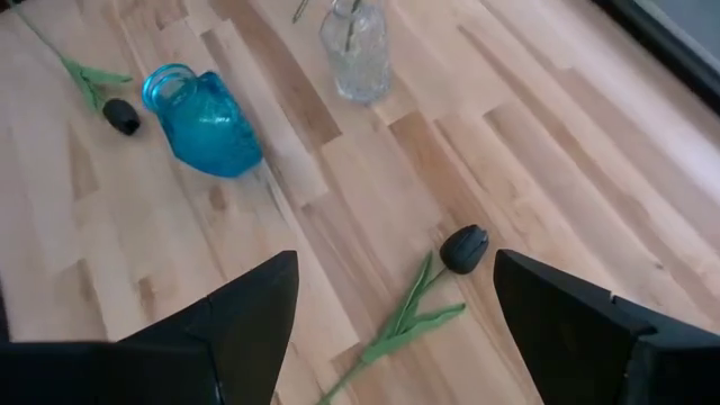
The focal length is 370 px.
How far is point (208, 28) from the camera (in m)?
0.47
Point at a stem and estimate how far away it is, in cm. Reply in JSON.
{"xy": [361, 365], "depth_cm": 33.1}
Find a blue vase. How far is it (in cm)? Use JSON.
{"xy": [206, 125], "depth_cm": 31.1}
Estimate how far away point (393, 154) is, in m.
0.39
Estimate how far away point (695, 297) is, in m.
0.31
